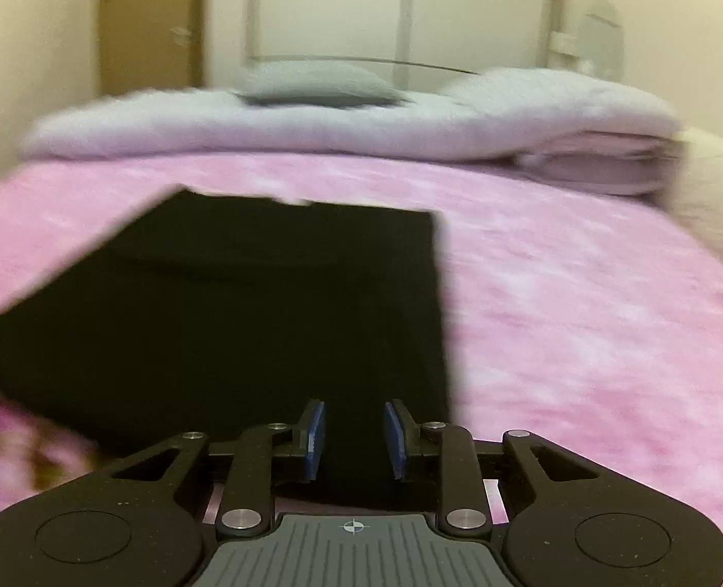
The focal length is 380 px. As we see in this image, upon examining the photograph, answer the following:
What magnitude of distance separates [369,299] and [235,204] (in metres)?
0.307

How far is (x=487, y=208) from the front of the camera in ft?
2.024

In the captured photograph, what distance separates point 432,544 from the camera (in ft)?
0.161

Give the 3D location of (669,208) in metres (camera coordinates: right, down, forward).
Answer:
(0.837, -0.247, 0.761)

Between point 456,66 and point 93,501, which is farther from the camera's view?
point 456,66

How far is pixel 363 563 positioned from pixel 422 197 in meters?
0.630

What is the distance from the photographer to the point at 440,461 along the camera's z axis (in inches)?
3.00

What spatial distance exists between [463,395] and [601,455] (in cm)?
10.8

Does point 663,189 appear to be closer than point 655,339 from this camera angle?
No

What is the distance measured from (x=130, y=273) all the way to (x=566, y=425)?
0.402 metres

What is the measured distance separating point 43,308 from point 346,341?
0.940 ft

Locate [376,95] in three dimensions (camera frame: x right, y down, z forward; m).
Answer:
(0.042, -0.526, 0.909)

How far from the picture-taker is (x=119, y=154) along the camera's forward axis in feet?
2.701

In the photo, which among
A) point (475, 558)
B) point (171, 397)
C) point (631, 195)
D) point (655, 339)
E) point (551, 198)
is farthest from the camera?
point (631, 195)

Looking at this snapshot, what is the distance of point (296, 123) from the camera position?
80.1cm

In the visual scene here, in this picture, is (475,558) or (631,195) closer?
(475,558)

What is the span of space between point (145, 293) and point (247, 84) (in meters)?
0.809

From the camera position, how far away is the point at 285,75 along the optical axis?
2.834 feet

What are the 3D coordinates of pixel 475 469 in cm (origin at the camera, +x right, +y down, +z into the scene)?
(2.4, 3.7, 7.1)

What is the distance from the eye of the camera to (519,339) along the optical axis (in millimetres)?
309

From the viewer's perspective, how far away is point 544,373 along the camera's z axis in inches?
10.64

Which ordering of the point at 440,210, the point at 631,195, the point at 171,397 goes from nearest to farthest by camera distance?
the point at 171,397
the point at 440,210
the point at 631,195

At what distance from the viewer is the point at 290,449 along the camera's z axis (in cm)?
8.6
